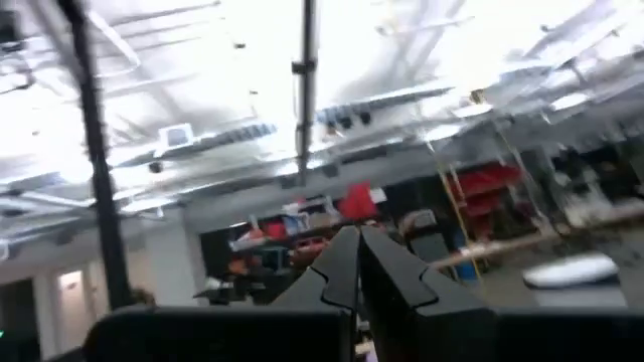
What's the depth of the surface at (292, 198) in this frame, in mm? 4329 mm
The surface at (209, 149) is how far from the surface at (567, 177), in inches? 167.9 in
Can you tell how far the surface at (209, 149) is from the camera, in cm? 366.9 cm
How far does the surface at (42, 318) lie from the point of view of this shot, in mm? 3787 mm
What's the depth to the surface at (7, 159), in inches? 117.5 in
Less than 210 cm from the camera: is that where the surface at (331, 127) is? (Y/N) N
